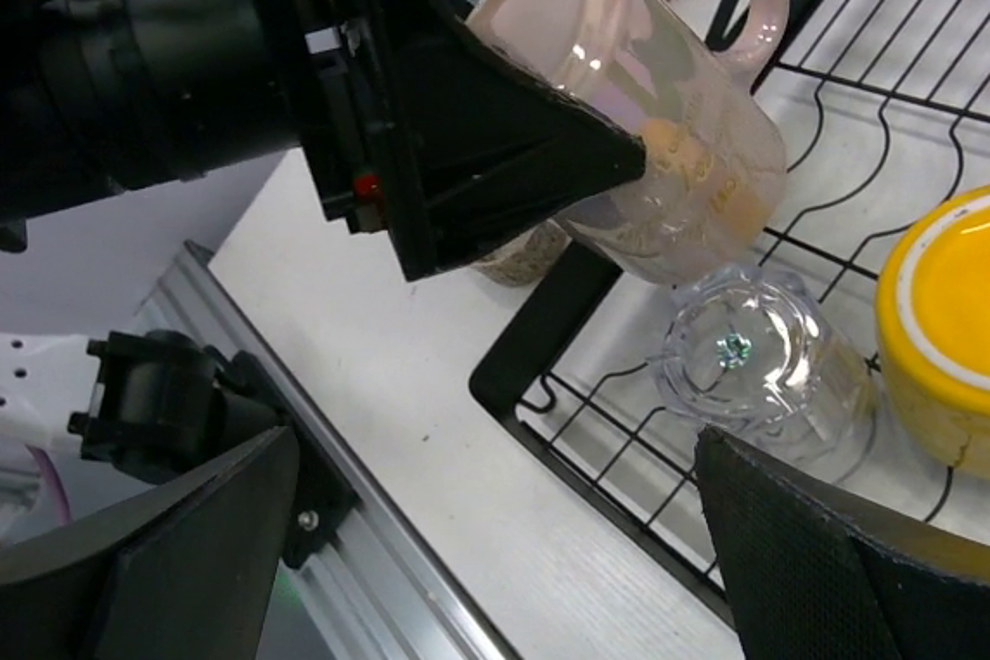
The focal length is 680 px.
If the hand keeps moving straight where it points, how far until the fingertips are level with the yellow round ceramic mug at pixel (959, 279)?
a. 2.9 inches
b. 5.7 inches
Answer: a
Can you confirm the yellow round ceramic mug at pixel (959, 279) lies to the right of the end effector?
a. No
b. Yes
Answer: b
